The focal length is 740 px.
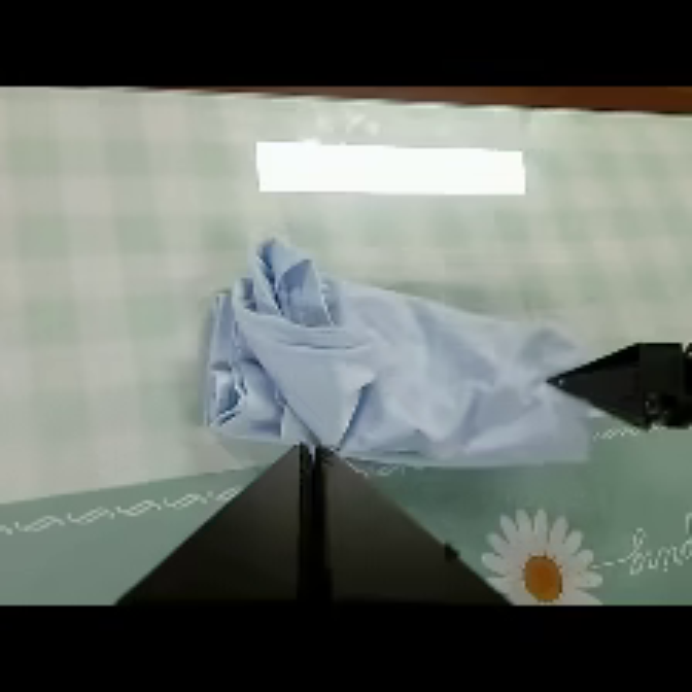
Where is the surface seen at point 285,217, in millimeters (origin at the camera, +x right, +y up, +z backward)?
(-34, 129, -681)

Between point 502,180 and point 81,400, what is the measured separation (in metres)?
0.49

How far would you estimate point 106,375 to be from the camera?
57.2 cm

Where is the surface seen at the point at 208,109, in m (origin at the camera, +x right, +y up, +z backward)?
(-0.107, 0.234, -0.699)

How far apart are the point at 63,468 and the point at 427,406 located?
0.28 meters

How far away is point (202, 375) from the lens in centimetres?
59.8

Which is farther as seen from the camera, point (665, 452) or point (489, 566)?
point (665, 452)

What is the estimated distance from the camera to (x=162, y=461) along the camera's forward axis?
56.1 cm

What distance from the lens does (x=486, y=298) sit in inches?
28.37

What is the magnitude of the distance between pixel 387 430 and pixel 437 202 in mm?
286

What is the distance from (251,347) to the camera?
0.59m

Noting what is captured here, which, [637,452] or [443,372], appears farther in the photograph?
[637,452]

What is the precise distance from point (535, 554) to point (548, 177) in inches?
16.16

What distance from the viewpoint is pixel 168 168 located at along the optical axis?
2.166 feet

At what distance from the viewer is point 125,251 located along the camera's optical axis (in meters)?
0.62

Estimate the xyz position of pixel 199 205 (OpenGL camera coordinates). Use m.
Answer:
(-0.109, 0.135, -0.657)

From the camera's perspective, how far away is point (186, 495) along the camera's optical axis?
0.56 metres

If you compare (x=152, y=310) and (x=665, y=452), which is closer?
(x=152, y=310)

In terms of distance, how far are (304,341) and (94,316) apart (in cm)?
16.8

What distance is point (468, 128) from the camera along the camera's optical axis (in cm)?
79.9

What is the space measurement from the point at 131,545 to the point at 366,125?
47.0 cm
